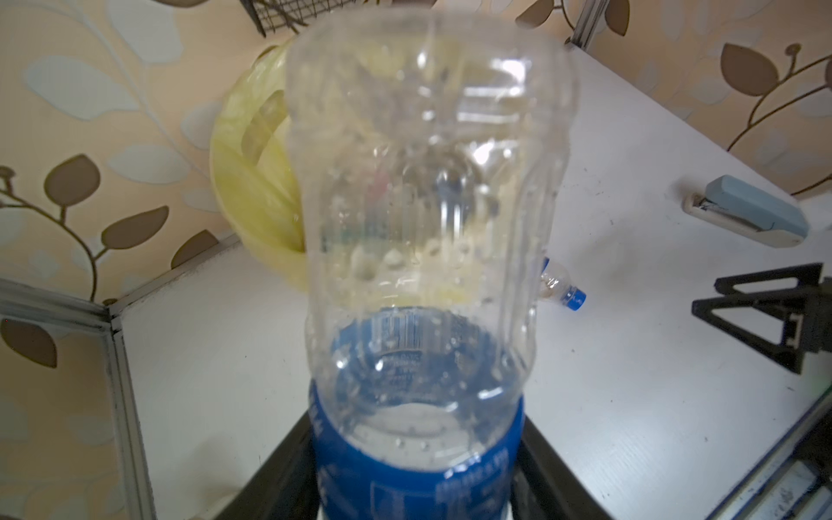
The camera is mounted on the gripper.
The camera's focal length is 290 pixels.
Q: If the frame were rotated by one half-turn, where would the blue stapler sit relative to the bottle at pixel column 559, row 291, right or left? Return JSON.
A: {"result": "left"}
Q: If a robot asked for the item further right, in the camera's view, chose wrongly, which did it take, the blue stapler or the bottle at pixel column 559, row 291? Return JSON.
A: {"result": "the bottle"}
